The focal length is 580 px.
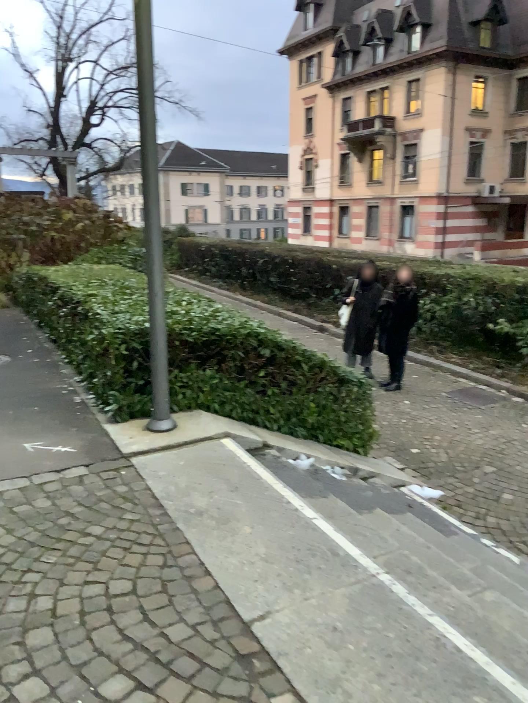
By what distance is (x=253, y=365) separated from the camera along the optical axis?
481 cm

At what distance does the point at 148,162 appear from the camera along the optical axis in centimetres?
364

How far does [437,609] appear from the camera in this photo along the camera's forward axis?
2.34 meters

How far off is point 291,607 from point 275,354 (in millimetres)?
2661

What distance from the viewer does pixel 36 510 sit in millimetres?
3027

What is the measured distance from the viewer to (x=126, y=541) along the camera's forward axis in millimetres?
2770

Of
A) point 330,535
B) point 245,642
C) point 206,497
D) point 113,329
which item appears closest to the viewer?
point 245,642

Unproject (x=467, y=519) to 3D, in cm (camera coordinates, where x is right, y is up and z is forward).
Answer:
(160, -137, 456)

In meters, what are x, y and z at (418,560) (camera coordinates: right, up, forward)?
(0.76, -1.06, 2.85)

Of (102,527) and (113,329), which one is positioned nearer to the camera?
(102,527)

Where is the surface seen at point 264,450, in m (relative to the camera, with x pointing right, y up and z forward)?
(0.01, -0.75, 4.13)

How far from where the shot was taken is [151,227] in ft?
12.2

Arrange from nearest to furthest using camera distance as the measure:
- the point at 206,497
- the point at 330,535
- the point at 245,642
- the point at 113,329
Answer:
the point at 245,642
the point at 330,535
the point at 206,497
the point at 113,329

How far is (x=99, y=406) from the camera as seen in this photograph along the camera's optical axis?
4.42 metres

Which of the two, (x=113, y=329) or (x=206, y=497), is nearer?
(x=206, y=497)

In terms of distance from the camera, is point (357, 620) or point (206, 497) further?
point (206, 497)

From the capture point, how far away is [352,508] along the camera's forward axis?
3.48m

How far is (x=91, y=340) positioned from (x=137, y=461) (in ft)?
4.43

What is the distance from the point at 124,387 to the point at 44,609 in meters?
2.31

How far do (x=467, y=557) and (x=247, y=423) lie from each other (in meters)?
1.89

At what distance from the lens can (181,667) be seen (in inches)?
80.0

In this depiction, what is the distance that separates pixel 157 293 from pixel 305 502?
5.44ft

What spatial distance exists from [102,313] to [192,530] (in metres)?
2.34
